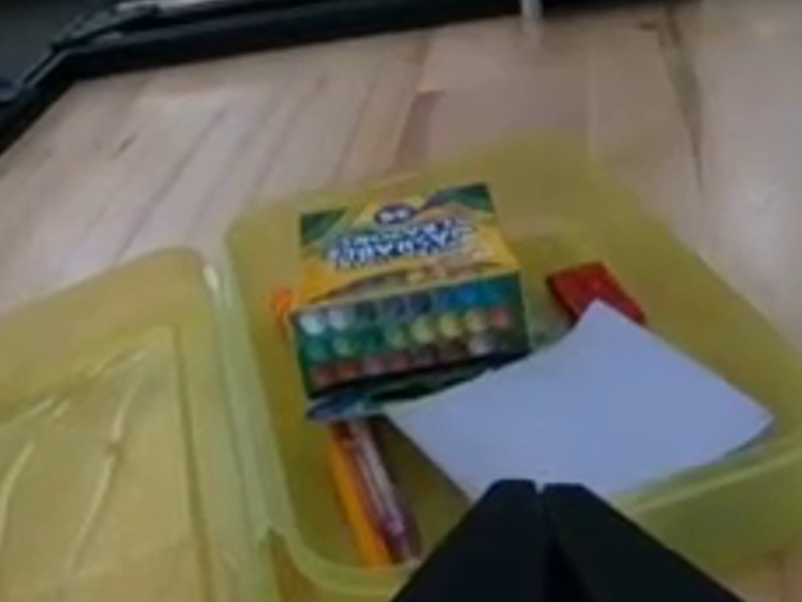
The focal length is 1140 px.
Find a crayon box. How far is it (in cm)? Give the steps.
Pixel: (411, 281)
Edge pixels: (290, 321), (518, 281)
Size in the image = sqrt((518 - 290)**2 + (321 - 281)**2) = 231 px
Actual size ~ 7.1 cm
Distance = focal length * actual size / size in the image = 1140 * 7.1 / 231 = 35.0 cm
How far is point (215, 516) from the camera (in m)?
0.33
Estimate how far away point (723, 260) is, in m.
0.41
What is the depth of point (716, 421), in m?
0.30
